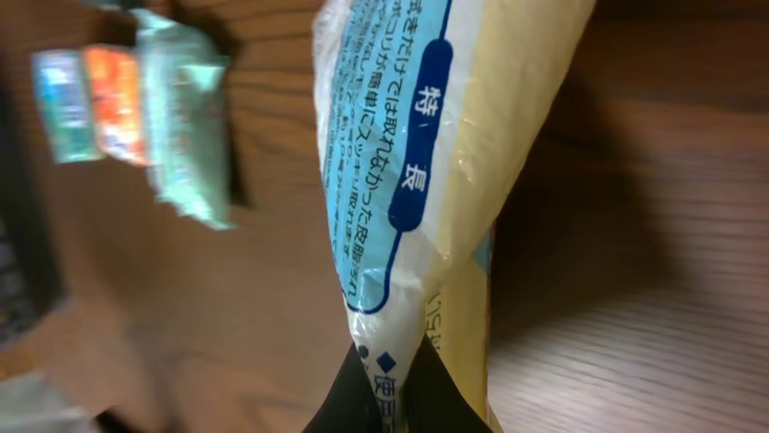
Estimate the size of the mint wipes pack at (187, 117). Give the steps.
Physical size ≈ 11.3 cm
Endpoints: (178, 23), (197, 219)
Apparent size = √((197 - 178)² + (219 - 23)²) = 197 px
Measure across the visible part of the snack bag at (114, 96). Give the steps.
Physical size ≈ 7.4 cm
Endpoints: (109, 47), (121, 159)
Apparent size = √((121 - 109)² + (159 - 47)²) = 113 px
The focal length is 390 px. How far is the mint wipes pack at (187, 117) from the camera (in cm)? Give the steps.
Distance from the camera = focal length × physical size / apparent size = 390 × 11.3 / 197 = 22.4 cm
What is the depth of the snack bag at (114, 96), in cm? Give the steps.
Distance from the camera = focal length × physical size / apparent size = 390 × 7.4 / 113 = 25.5 cm
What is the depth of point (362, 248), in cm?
7.5
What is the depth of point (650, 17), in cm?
12.4
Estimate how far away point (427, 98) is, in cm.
7.1
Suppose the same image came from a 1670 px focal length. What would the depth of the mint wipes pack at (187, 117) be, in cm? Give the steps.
Distance from the camera = focal length × physical size / apparent size = 1670 × 11.3 / 197 = 95.8 cm
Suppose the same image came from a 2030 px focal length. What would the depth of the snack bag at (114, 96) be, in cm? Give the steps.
Distance from the camera = focal length × physical size / apparent size = 2030 × 7.4 / 113 = 132.9 cm
